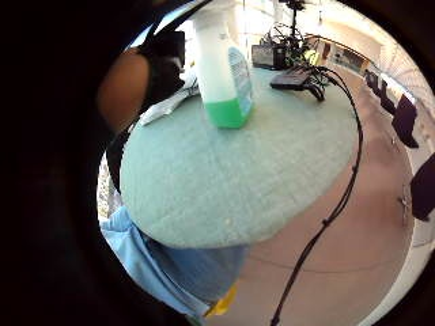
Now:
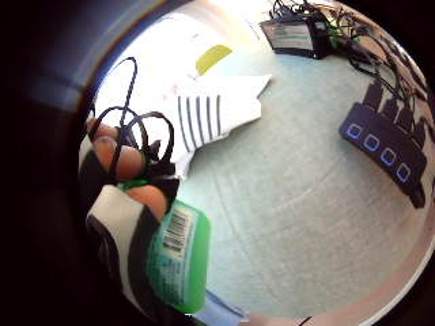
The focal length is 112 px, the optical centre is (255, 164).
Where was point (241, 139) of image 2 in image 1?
hidden
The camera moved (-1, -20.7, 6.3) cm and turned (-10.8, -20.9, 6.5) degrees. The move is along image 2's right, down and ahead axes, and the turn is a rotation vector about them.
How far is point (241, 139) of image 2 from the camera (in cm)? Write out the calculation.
In image 1: hidden, so can't triangulate
Depth ≈ 15.8 cm
